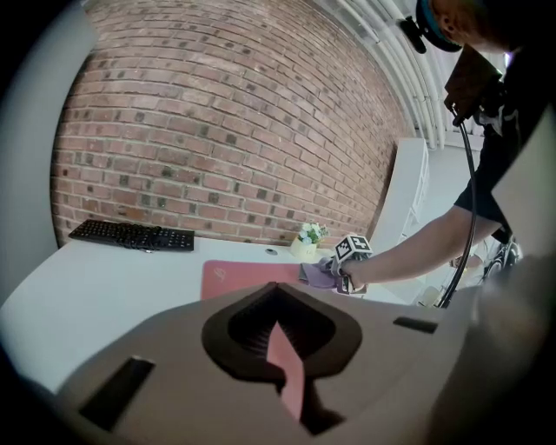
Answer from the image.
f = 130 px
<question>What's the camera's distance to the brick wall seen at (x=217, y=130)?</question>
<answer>40.4 centimetres</answer>
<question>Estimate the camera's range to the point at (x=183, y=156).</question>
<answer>38.4 centimetres</answer>
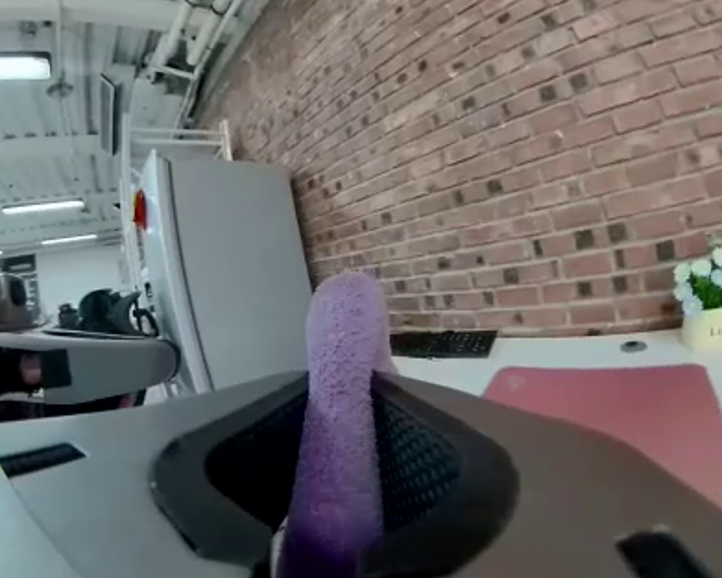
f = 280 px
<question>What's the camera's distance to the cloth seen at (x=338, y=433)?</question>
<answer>9.4 centimetres</answer>
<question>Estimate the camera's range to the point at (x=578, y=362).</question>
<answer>50.6 centimetres</answer>
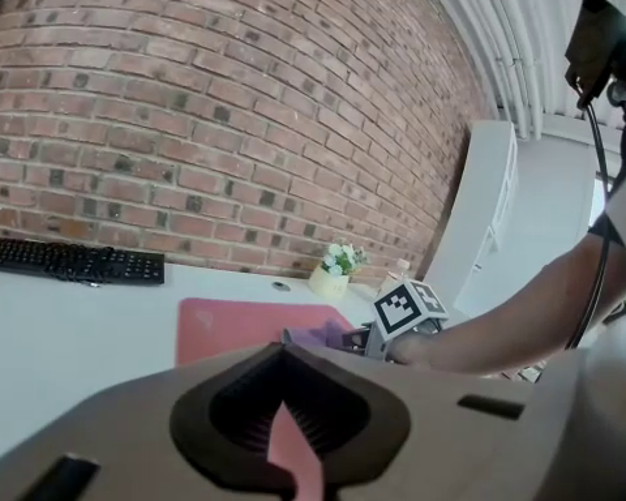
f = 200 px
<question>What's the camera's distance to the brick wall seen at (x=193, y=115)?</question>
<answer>35.4 centimetres</answer>
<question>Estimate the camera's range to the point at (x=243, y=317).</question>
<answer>36.3 centimetres</answer>
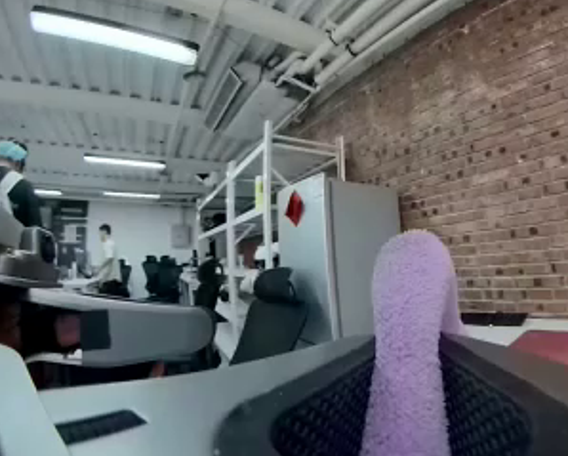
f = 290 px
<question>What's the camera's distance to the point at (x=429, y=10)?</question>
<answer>122.2 centimetres</answer>
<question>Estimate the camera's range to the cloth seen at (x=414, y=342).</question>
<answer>8.7 centimetres</answer>
